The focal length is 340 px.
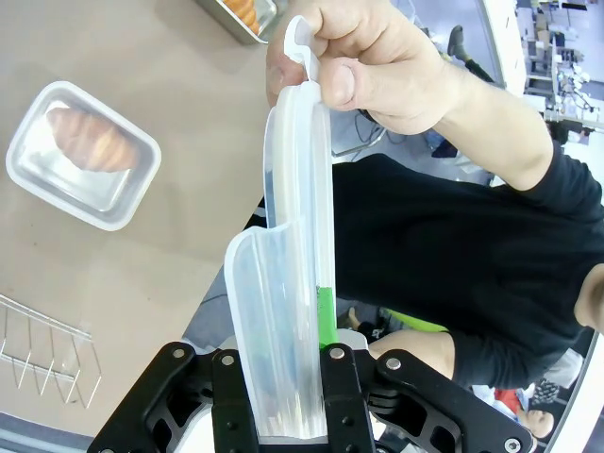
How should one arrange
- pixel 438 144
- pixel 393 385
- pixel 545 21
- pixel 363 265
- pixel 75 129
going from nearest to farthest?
pixel 393 385 → pixel 75 129 → pixel 363 265 → pixel 438 144 → pixel 545 21

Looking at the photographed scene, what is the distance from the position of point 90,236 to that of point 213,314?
1.349m

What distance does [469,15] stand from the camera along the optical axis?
2.278 meters

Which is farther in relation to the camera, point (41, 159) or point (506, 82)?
point (506, 82)

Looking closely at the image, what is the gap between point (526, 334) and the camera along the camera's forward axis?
1.500 feet

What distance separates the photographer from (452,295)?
536mm

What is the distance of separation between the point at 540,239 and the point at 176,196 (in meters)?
0.583

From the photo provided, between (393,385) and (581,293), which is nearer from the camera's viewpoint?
(393,385)

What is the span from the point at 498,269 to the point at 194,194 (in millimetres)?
507

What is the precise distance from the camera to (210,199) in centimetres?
55.0

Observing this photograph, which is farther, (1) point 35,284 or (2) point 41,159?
(1) point 35,284

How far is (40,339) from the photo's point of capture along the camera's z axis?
0.388 metres

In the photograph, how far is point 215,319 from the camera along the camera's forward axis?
5.642 ft

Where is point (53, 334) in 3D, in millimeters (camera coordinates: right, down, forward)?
(-373, 151, 403)

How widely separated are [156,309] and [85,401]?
22.0 centimetres

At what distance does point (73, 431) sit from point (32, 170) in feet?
1.477

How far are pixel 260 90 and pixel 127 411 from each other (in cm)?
56.7

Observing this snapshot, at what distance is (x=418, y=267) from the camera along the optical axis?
58.0 cm

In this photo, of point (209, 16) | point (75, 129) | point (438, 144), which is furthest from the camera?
point (438, 144)

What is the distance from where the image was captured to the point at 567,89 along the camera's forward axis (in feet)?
10.484

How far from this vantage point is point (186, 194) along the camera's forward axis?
20.37 inches

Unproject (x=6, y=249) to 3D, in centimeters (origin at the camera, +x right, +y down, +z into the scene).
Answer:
(-39.6, 2.1, 33.5)

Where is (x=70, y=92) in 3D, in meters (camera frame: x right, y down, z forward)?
(-0.271, -0.164, 0.313)
